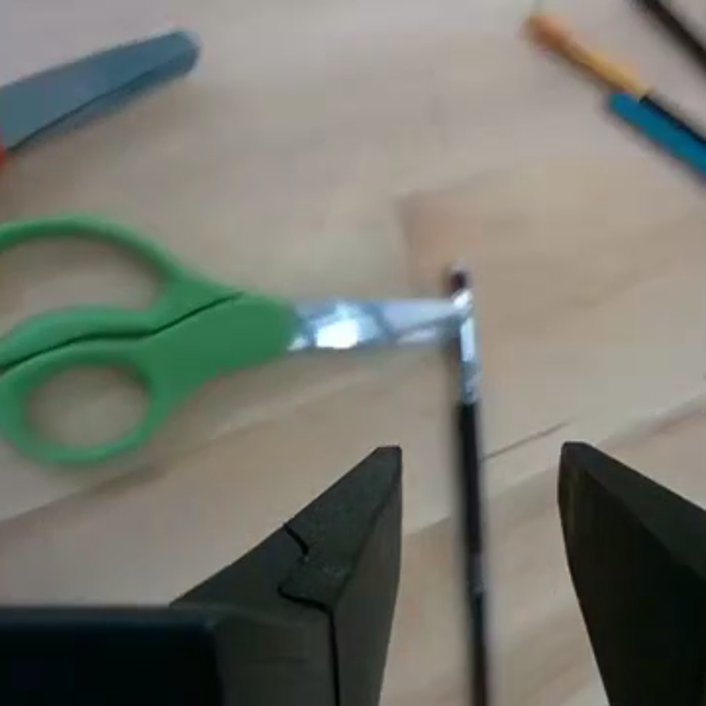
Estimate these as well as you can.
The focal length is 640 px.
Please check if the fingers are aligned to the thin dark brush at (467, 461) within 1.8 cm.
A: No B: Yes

A

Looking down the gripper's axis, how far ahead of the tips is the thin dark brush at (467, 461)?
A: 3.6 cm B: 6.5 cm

B

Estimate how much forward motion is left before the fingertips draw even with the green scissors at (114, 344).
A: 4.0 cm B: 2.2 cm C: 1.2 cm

A

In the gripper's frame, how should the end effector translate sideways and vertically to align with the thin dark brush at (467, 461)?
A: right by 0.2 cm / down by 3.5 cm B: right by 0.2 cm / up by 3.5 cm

A

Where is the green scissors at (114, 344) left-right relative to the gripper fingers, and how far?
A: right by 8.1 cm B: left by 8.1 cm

B

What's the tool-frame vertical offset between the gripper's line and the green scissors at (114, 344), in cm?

Up by 0.9 cm

